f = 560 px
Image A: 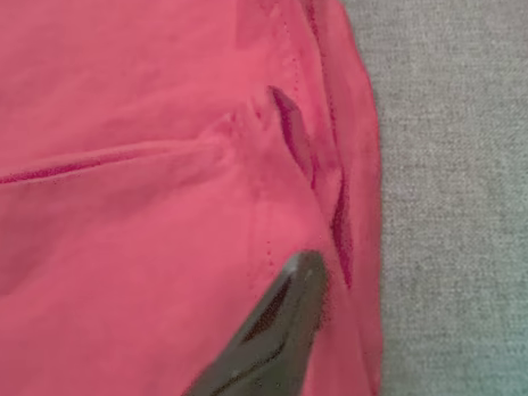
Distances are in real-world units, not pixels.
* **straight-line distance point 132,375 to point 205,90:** 0.076 metres
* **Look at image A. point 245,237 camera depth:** 0.119 metres
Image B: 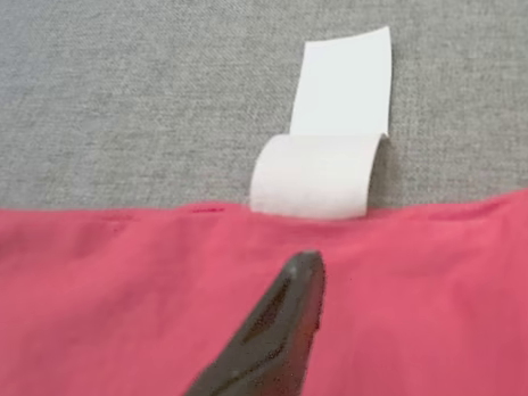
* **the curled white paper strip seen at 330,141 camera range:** 0.136 metres
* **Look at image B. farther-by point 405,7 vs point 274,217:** 0.024 metres
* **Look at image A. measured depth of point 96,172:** 0.144 metres
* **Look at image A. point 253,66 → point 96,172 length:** 0.047 metres
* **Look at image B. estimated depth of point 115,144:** 0.171 metres
